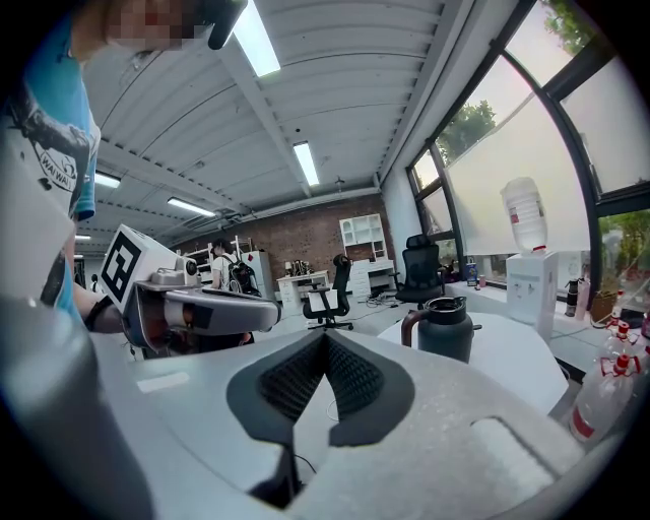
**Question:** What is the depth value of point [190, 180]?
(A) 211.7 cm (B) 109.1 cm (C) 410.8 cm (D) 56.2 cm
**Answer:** A

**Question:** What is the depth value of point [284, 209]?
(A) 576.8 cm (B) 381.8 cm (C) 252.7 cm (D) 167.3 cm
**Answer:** B

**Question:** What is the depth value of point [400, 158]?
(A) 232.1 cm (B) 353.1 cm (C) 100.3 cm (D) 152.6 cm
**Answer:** A

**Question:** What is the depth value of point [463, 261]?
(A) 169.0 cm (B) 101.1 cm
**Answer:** A

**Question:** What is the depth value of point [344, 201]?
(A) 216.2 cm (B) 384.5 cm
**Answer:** B

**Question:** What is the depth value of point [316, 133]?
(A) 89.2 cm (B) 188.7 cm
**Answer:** B

